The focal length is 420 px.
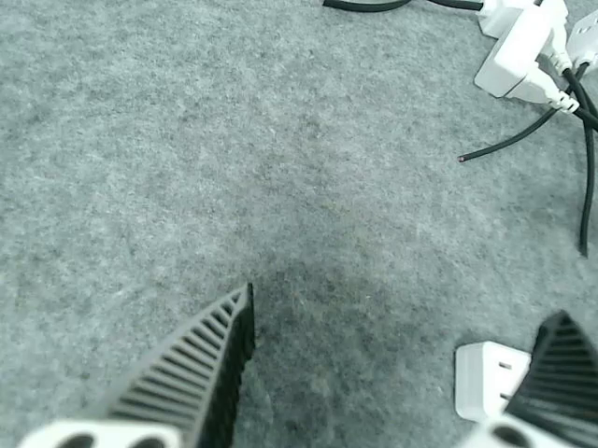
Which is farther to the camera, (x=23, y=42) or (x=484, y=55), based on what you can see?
(x=484, y=55)

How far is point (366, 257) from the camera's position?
19.3 centimetres

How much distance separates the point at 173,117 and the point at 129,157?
29mm

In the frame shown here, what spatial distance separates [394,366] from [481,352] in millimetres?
35

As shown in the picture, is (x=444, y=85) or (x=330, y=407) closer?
(x=330, y=407)

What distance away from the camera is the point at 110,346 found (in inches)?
5.86

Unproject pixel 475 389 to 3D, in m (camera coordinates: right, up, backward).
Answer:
(0.070, -0.065, -0.167)

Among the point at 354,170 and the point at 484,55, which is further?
the point at 484,55

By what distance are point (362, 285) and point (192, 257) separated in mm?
74

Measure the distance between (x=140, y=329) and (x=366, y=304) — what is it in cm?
9.2

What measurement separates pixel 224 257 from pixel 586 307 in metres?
0.188

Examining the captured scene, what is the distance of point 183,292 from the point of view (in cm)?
16.3

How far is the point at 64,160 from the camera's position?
0.171m

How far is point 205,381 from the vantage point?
8.9 centimetres

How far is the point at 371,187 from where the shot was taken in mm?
211

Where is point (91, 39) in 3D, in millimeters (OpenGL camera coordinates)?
(-97, 87, -198)

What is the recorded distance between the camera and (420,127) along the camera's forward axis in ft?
0.782

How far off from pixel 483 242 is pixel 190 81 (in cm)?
16.8

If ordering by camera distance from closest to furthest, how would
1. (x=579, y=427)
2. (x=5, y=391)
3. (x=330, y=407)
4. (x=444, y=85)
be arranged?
(x=579, y=427) → (x=5, y=391) → (x=330, y=407) → (x=444, y=85)

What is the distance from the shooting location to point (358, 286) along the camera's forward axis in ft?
0.611

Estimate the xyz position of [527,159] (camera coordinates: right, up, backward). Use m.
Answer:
(0.138, 0.040, -0.252)

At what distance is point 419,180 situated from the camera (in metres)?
0.221

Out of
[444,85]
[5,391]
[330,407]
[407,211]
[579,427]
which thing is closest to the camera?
[579,427]
